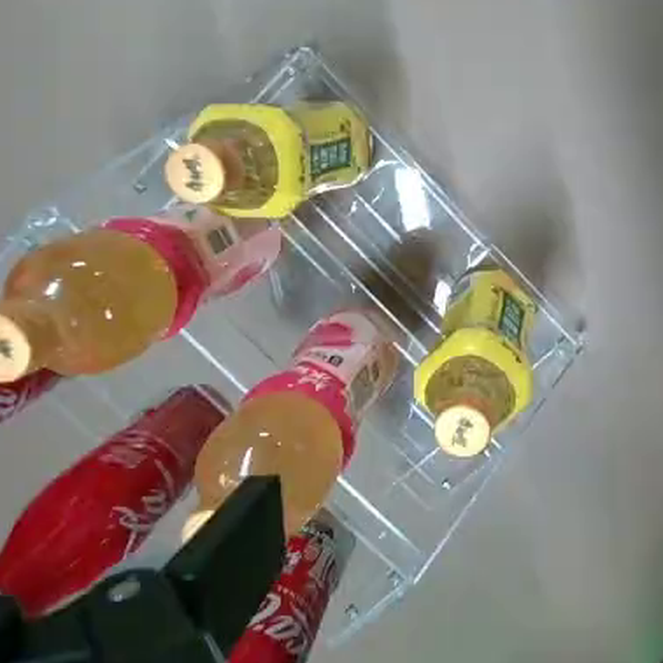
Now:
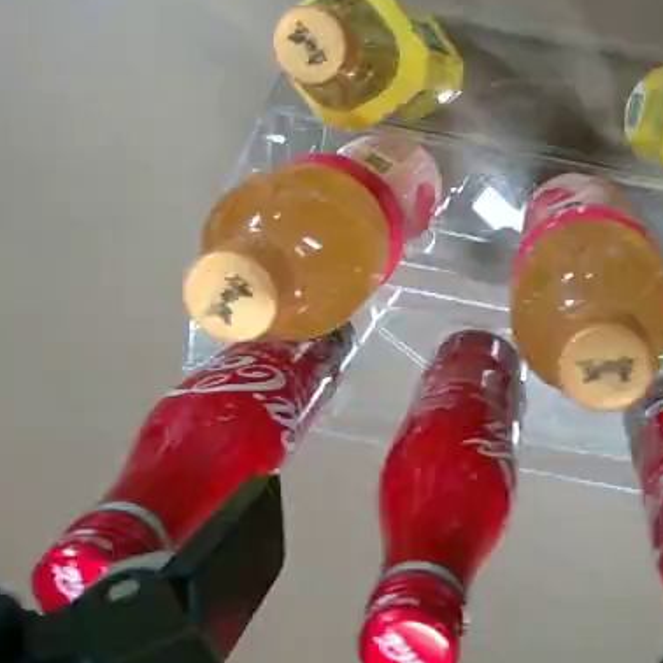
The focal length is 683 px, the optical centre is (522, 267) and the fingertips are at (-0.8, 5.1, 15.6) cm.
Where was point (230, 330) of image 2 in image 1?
out of view
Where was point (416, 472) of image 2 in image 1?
[62, 513]
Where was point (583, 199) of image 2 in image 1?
[345, 358]
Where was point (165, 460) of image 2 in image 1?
out of view
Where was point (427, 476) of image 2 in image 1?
[67, 520]
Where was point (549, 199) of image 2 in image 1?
[330, 336]
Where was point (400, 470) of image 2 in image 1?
[56, 499]
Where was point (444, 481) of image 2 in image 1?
[77, 533]
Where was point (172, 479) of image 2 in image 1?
out of view
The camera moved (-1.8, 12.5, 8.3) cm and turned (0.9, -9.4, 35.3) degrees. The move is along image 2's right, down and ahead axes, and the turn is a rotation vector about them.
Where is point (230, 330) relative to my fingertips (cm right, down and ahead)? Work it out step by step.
Match in image 1: out of view, so can't triangulate
Estimated depth ≈ 20.4 cm
Right of the camera = (x - centre x) × depth / focal length = (230 - 522) × 20.4 / 683 = -8.7 cm
Down from the camera = (y - centre y) × depth / focal length = (330 - 267) × 20.4 / 683 = 1.9 cm
Offset = (right, down, depth) - fingertips = (-8.7, 1.9, 20.4) - (-0.8, 5.1, 15.6) = (-7.9, -3.2, 4.8) cm
Between the fingers? no
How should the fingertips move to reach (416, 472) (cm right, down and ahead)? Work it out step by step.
Match in image 1: (62, 513)
Lens distortion: small
Without the rotation = (62, 513) rotated by (-0.9, 9.4, -35.3) degrees = (409, 683)
Shift in y = 683 - 472 = 211 px
Pixels from centre = 683 - 267 = 416 px
Depth = (focal length × move down - pixels from centre × move ahead) / shift = (683 × 12.5 - 416 × 8.3) / 211 = (8537.5 - 3452.8) / 211 = 5084.7 / 211 = 24.1 cm
Right of the camera = (x - centre x) × depth / focal length = (416 - 522) × 24.1 / 683 = -3.7 cm
Down from the camera = (y - centre y) × depth / focal length = (472 - 267) × 24.1 / 683 = 7.2 cm
Offset = (right, down, depth) - fingertips = (-3.7, 7.2, 24.1) - (-0.8, 5.1, 15.6) = (-2.9, 2.1, 8.5) cm
Between the fingers? no
